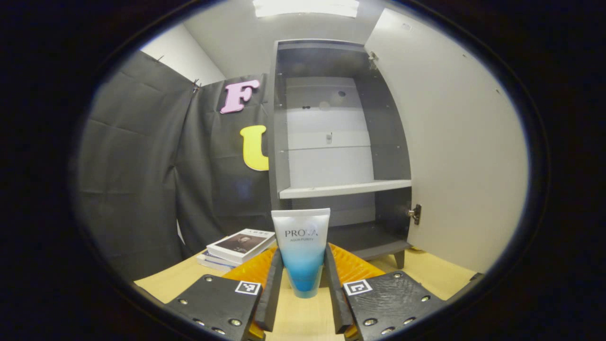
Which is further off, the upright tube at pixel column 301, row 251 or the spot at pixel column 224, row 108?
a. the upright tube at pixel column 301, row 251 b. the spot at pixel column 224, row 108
b
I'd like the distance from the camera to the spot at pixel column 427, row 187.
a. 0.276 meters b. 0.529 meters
a
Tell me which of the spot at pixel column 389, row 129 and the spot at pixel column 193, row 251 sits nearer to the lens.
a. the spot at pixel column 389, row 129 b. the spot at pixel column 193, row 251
a
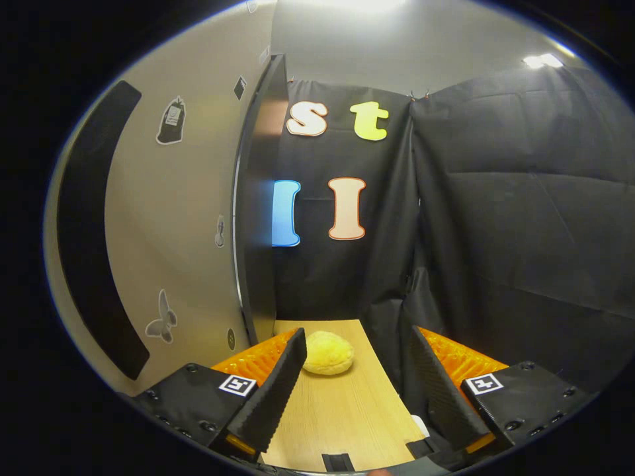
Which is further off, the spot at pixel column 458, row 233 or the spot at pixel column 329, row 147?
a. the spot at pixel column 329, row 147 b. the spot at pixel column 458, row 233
a
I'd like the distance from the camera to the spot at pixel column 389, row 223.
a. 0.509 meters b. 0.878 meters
b
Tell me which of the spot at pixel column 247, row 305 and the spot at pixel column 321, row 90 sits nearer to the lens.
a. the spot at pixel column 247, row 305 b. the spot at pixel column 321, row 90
a
